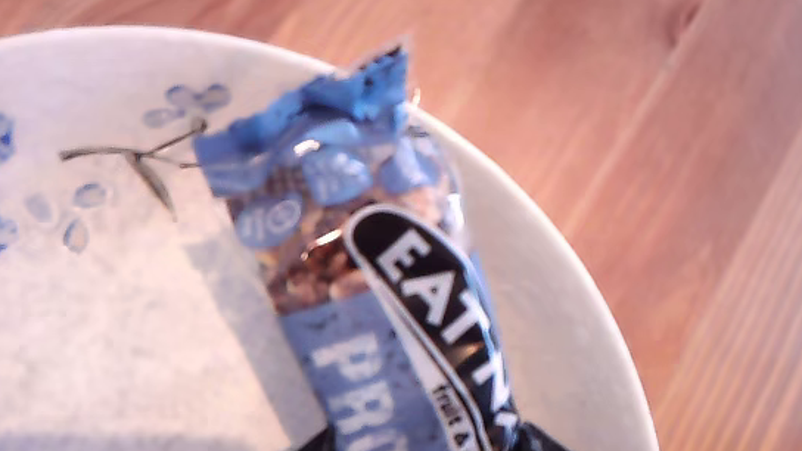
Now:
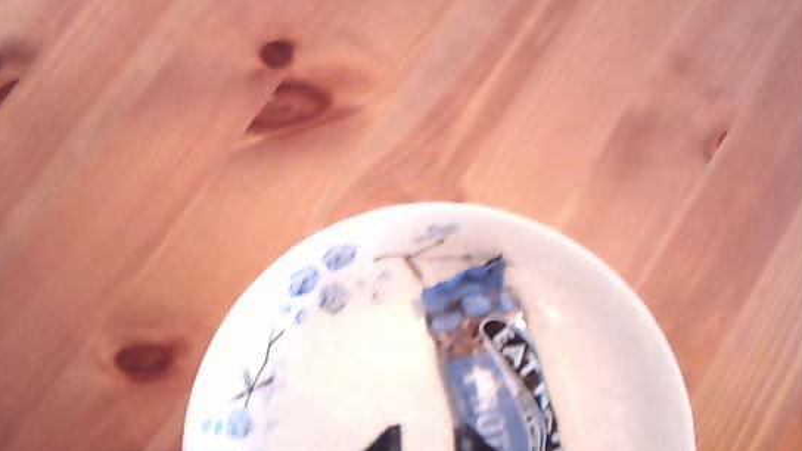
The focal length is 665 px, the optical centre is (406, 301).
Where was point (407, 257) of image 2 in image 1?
[135, 155]
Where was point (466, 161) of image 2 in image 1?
[279, 8]
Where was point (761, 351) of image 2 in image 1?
[751, 349]
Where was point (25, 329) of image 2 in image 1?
out of view
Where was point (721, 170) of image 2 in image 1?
[692, 63]
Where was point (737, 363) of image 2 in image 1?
[716, 368]
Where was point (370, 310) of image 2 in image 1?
[65, 261]
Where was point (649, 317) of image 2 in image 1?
[590, 278]
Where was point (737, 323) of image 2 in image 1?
[716, 304]
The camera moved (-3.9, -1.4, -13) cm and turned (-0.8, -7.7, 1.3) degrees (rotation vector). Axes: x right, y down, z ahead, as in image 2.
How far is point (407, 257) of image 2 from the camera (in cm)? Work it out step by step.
In image 1: (135, 155)
Lens distortion: small
Without the rotation = (135, 155) rotated by (0.8, 7.7, -1.3) degrees = (231, 157)
Parallax in x = 231 - 407 = -176 px
Pixels from centre = 231 - 406 = -175 px
Depth = (focal length * move right - pixels from centre * move ahead) / parallax = (665 * (-3.9) - (-175) * (-13)) / (-176) = (-2593.5 - 2275) / (-176) = -4868.5 / (-176) = 27.7 cm
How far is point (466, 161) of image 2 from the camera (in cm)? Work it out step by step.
In image 1: (279, 8)
Lens distortion: small
Without the rotation = (279, 8) rotated by (0.8, 7.7, -1.3) degrees = (363, 4)
Parallax in y = 4 - 161 = -157 px
Pixels from centre = 4 - 301 = -297 px
Depth = (focal length * move down - pixels from centre * move ahead) / parallax = (665 * (-1.4) - (-297) * (-13)) / (-157) = (-931 - 3861) / (-157) = -4792 / (-157) = 30.5 cm
